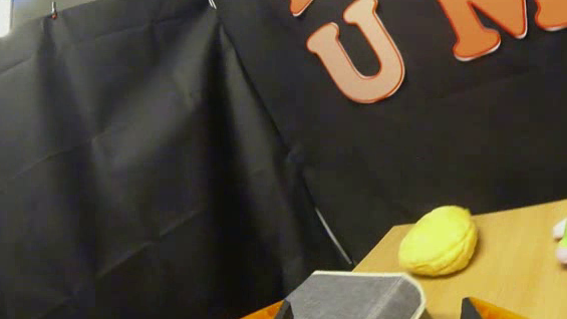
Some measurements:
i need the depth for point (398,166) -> 93.1 centimetres
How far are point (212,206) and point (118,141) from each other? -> 40.1 centimetres
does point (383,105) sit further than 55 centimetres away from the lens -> Yes
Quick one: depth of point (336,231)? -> 118.2 centimetres
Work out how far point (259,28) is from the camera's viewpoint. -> 116.7 centimetres
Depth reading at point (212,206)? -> 104.8 centimetres
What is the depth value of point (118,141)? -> 99.0 centimetres
